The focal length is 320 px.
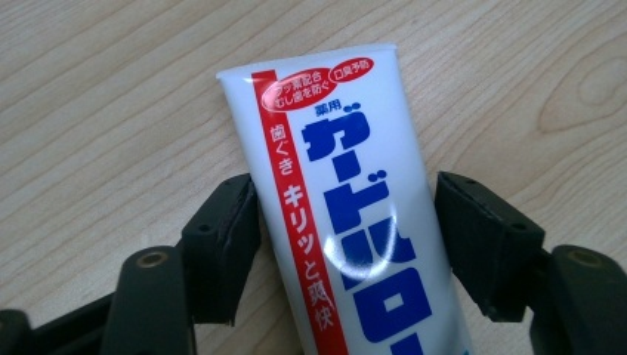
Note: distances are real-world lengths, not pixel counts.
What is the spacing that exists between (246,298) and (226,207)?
0.147ft

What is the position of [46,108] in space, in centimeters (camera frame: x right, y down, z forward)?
(-9.5, -2.5, 11.3)

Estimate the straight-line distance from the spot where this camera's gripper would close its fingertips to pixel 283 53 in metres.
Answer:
0.057

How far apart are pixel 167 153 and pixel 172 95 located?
0.021 meters

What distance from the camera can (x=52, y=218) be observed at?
10.8cm

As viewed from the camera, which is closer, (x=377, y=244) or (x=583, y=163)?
(x=377, y=244)

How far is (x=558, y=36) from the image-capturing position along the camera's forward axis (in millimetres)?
120

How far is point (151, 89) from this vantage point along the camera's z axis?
0.115 m

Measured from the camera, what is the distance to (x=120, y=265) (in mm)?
106

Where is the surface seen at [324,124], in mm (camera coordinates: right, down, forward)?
(3, -16, 97)

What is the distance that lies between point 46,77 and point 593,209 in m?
0.199

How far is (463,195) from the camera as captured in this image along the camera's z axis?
0.078 m

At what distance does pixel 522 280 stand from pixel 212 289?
0.065 metres

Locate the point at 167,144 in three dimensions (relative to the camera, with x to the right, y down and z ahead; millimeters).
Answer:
(-51, -12, 112)

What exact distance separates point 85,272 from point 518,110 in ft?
0.524

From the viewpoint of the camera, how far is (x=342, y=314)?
0.075m

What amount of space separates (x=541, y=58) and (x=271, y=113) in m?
0.103

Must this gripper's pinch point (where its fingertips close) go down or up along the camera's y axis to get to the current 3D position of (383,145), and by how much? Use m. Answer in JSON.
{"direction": "up", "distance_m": 0.017}

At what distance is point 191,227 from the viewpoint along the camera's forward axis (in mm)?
67

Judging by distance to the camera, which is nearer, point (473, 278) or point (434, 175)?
point (473, 278)

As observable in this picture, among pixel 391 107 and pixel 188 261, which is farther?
pixel 391 107

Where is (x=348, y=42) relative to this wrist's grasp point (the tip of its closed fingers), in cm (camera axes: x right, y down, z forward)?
(0.3, -5.8, 0.5)

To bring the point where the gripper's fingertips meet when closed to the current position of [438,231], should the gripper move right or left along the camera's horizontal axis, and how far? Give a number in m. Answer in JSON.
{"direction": "right", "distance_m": 0.024}

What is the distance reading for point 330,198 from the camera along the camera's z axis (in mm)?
81

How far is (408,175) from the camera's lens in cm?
8.4
